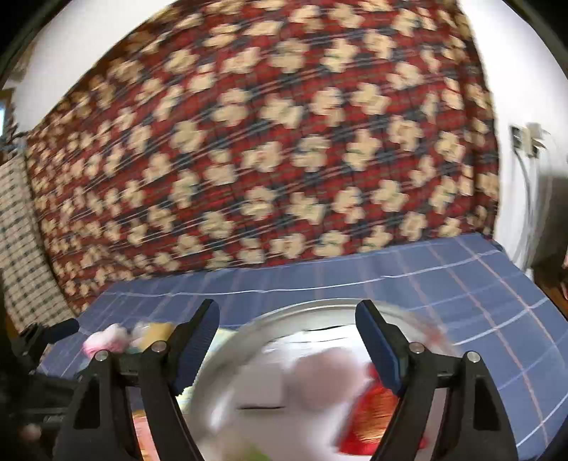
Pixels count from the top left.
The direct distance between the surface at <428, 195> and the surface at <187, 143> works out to fifty-four centimetres.
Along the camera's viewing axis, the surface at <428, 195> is forty-one centimetres out.
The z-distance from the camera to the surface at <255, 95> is thirty-four centimetres.
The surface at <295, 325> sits twenty-eight centimetres from the camera.
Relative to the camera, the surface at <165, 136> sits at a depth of thirty-eight centimetres.
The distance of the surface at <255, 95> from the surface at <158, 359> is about forty-three centimetres.
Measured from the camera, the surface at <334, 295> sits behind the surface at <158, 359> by thirty-two centimetres.
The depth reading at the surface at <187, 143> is thirty-eight centimetres.
